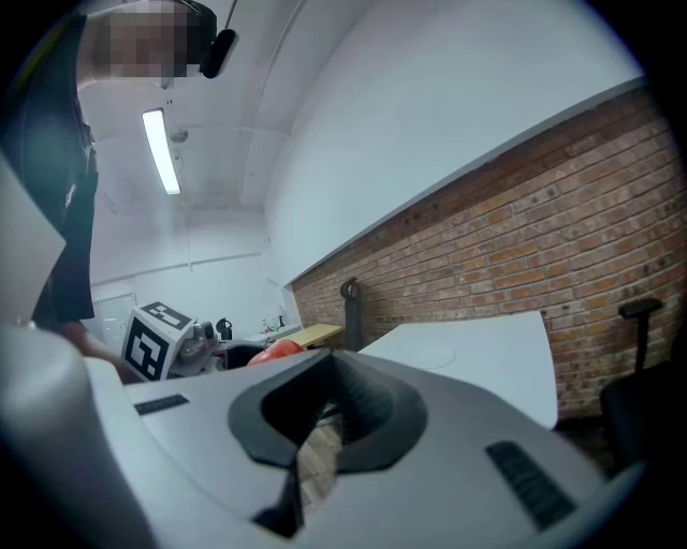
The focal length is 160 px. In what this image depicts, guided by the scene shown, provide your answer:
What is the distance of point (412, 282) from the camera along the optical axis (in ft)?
2.976

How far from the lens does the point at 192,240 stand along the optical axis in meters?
1.943

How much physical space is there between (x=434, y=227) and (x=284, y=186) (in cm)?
177.1

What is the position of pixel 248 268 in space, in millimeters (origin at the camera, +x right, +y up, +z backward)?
(-1412, 79, -2325)

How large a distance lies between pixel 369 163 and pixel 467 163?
529 mm

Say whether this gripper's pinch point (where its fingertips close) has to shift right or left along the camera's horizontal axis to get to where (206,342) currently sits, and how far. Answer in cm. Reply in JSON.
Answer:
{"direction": "left", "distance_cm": 16.2}

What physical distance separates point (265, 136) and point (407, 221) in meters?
1.907

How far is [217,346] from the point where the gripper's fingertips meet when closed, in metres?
0.184

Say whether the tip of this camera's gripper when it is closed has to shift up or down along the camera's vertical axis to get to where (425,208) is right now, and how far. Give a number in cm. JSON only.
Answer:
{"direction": "up", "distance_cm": 39.7}

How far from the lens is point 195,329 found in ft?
0.513

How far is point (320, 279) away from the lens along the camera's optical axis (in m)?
1.754

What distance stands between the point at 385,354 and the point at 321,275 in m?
1.159

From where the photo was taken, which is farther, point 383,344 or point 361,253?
point 361,253

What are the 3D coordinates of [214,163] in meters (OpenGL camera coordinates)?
(-1.626, 1.431, -1.548)

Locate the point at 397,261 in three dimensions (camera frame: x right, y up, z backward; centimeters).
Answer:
(35.7, 7.8, -96.9)

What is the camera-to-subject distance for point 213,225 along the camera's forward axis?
2150mm

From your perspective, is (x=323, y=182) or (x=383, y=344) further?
(x=323, y=182)

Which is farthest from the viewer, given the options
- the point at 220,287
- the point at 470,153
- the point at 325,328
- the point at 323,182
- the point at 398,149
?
the point at 220,287

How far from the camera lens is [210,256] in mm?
2050

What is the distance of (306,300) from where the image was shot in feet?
7.114

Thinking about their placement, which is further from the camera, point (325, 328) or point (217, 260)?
point (217, 260)

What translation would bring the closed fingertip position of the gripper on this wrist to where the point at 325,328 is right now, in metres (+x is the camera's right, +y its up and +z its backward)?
(-0.140, -0.525, -1.546)

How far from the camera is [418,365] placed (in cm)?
50.8

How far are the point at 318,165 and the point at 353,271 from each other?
0.942 metres

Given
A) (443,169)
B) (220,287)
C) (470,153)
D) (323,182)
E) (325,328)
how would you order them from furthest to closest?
1. (220,287)
2. (325,328)
3. (323,182)
4. (443,169)
5. (470,153)

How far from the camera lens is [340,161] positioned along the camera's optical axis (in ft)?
3.286

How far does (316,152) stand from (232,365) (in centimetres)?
155.0
